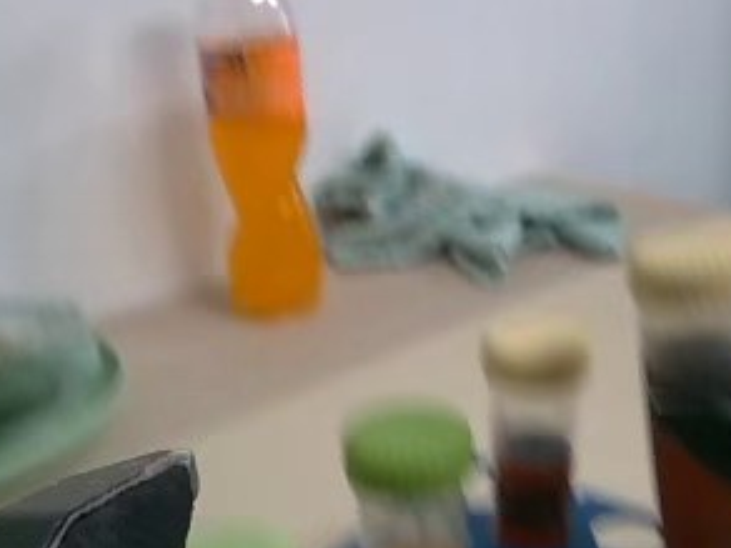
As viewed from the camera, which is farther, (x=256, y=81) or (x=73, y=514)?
(x=256, y=81)

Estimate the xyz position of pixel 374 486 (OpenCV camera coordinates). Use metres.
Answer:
(0.002, 0.053, 0.239)

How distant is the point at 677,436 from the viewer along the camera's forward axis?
0.26 m

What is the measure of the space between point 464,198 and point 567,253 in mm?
91

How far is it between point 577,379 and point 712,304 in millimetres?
66

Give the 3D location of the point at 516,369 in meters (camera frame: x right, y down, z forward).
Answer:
(0.045, 0.028, 0.289)

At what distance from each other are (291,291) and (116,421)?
0.17 m

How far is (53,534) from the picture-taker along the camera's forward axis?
0.236 feet

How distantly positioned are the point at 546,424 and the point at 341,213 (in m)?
0.49

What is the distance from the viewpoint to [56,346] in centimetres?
49.6

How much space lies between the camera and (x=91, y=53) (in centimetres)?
64.1

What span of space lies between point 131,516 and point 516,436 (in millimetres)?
230

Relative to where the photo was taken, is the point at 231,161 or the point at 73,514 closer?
the point at 73,514

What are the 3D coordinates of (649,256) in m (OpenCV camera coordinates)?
(0.070, -0.004, 0.240)

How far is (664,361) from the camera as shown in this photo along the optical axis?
25.0 centimetres

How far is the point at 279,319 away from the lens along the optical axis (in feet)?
2.17

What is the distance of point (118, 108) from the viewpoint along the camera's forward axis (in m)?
0.66

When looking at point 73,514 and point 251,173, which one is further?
point 251,173

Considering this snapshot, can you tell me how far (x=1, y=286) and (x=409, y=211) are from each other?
0.982ft

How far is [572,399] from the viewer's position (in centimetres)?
29.8

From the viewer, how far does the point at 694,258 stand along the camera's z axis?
0.23 m
